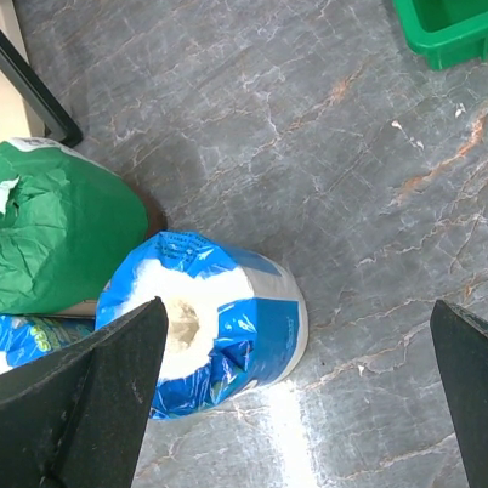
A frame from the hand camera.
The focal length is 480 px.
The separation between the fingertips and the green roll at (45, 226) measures 0.225 metres.
